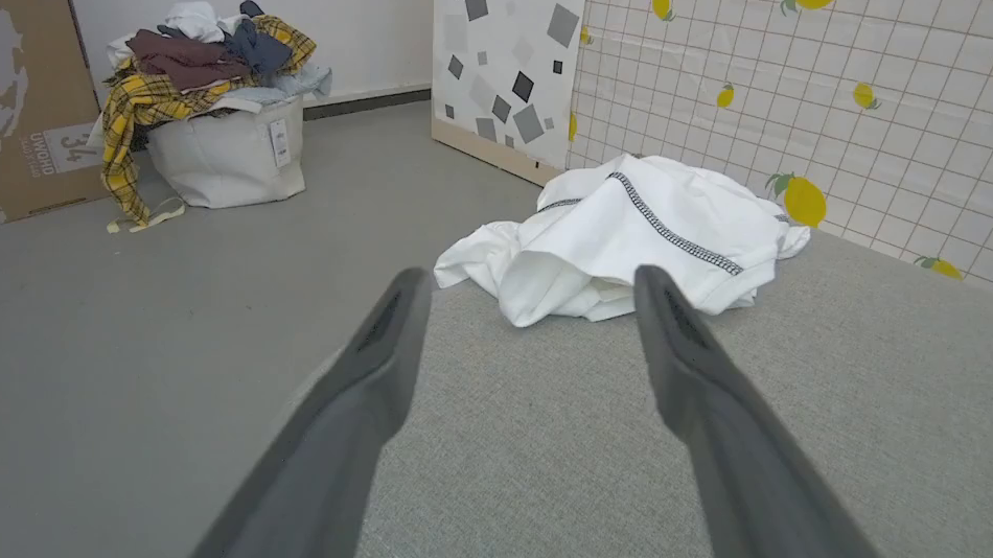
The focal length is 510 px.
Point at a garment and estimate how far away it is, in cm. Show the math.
Position in the image: (634, 211)
Edges: (615, 158), (625, 313)
Apparent span = sqrt((625 - 615)^2 + (313 - 158)^2) = 155 px
Actual span: about 11.6 cm
Distance from the camera = focal length * actual span / apparent span = 510 * 11.6 / 155 = 38.2 cm
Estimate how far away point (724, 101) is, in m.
1.018
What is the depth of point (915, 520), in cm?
24.1
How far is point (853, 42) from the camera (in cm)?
84.0
